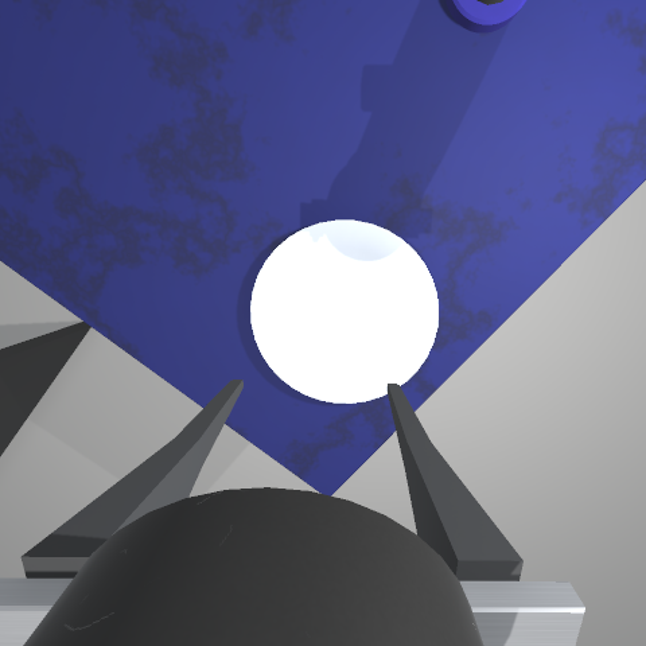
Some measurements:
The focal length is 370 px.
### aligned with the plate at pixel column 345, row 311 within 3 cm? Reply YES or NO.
NO

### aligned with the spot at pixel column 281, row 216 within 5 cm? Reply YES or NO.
NO

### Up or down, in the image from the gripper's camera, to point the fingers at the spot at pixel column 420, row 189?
Up

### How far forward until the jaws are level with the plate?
30.7 cm

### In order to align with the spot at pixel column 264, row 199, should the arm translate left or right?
Left

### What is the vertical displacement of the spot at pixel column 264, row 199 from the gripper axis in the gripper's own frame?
Up: 10.0 cm

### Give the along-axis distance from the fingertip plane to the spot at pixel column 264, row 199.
31.7 cm

